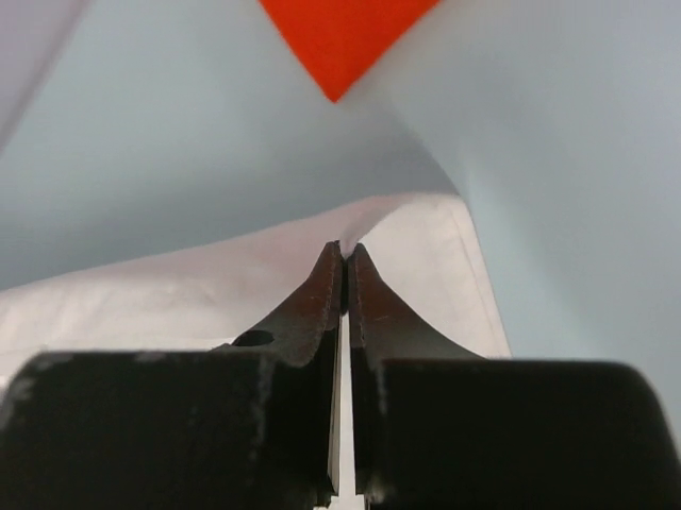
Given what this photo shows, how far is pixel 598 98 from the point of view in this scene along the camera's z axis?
0.236 m

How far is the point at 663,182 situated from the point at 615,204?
0.085 ft

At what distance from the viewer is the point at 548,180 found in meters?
0.250

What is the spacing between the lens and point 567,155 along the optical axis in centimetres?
24.5

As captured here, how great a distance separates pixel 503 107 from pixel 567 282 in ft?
0.384

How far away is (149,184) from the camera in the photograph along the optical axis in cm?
31.8

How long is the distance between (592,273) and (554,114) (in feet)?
0.332

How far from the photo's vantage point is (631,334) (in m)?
0.245

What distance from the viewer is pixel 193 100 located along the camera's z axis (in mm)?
292

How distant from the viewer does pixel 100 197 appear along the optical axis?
33.5 centimetres

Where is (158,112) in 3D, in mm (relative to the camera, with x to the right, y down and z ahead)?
(-137, -118, 302)

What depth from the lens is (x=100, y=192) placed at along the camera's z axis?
334 millimetres

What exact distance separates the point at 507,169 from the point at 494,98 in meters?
0.045

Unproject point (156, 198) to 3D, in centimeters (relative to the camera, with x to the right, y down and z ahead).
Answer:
(-14.5, -5.6, 31.9)

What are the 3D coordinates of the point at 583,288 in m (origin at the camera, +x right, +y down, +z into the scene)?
(0.153, 0.012, 0.252)

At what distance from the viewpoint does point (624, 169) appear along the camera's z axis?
0.235 m
